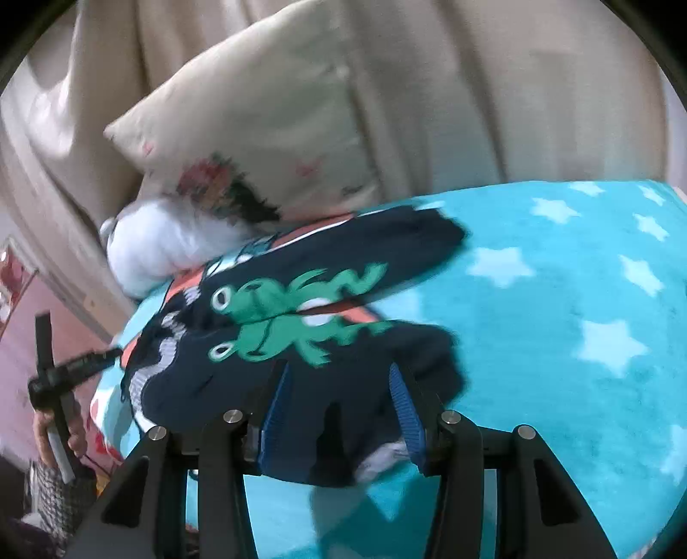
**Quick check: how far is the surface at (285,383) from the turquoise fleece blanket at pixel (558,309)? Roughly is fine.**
18 cm

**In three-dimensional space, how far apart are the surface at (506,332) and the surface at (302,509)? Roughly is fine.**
18 cm

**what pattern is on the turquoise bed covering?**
stars

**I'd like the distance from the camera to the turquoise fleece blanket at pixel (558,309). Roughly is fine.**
14 cm

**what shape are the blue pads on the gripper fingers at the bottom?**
long and narrow

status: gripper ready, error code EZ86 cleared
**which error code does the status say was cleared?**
error code EZ86

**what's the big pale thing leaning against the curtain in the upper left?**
it's a cream pillow with a flower design on it.

